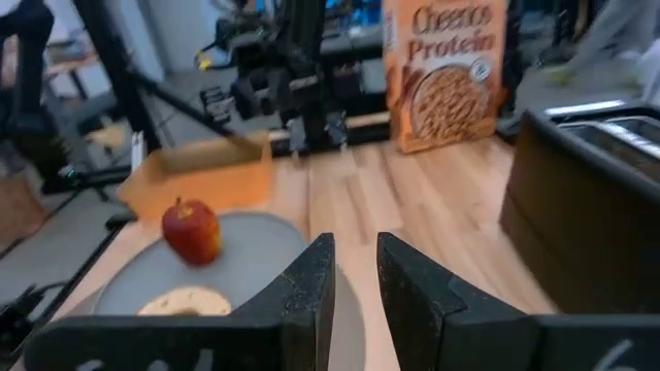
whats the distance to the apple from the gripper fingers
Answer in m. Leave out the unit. 0.357
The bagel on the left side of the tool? Yes
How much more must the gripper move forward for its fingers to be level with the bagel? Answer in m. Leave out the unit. 0.214
